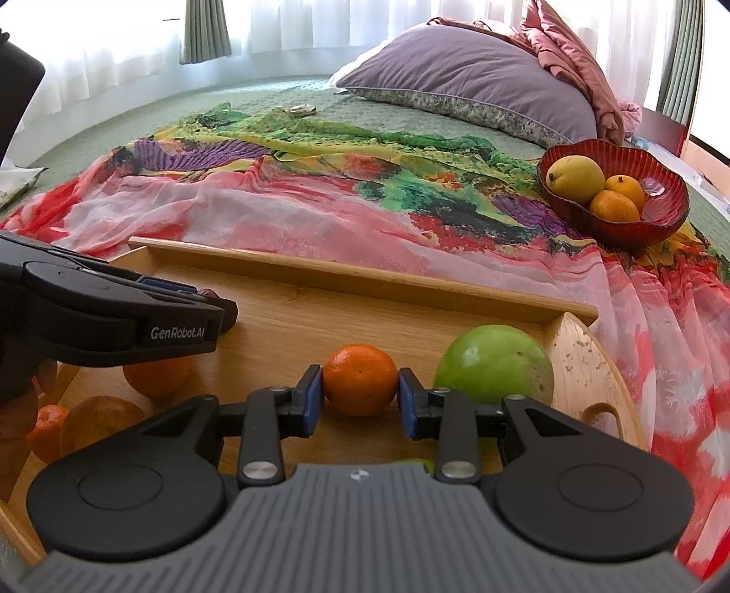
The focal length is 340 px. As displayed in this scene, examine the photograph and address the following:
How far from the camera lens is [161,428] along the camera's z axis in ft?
0.224

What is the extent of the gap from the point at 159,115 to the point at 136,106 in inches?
16.68

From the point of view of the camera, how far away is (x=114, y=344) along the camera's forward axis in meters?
0.076

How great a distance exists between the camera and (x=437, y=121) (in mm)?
639

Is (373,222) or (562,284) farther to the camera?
(373,222)

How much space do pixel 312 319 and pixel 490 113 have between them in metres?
0.647

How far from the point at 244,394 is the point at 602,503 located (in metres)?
0.165

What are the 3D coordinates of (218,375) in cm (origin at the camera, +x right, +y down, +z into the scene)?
(-7.9, 4.7, 17.4)

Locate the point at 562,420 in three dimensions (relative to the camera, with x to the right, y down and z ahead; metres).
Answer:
(0.051, 0.033, 0.070)

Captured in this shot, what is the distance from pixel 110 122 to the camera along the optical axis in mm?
879

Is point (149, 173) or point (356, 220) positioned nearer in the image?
point (356, 220)

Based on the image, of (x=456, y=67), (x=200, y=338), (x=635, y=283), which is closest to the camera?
(x=200, y=338)

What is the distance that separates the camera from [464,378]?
0.432 feet

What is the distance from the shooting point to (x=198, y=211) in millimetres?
298

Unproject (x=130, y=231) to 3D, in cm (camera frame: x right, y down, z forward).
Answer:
(-22.8, -5.9, 27.7)

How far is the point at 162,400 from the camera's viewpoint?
6.19 inches

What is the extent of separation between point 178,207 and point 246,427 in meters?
0.292

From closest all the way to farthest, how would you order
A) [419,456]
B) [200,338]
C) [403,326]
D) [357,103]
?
[200,338] < [419,456] < [403,326] < [357,103]

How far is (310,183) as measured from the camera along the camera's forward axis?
0.354 m

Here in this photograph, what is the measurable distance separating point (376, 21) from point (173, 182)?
1291 mm

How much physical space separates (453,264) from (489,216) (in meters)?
0.100

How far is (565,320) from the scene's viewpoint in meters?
0.192

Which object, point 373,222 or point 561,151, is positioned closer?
point 373,222
